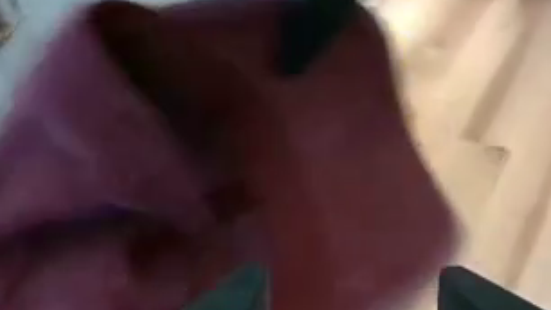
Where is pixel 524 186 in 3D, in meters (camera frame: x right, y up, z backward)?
(0.189, -0.024, -0.431)

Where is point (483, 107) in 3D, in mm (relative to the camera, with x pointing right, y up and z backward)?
(185, 42, -510)

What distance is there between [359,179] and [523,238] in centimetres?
18.8

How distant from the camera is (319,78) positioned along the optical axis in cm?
28.1

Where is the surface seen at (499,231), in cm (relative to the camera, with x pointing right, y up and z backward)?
(16.0, -5.5, -40.6)

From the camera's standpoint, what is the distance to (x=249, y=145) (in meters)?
0.258

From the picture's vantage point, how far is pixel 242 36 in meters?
0.259

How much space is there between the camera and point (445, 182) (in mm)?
453

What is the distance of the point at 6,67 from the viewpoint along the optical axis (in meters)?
2.684

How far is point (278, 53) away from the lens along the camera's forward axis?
0.271m

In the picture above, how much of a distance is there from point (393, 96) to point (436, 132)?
219 mm

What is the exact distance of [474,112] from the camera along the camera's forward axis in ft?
1.664

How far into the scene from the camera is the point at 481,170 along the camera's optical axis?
45.4 centimetres

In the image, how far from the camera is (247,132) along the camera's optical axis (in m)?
0.259

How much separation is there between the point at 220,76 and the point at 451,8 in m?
0.465
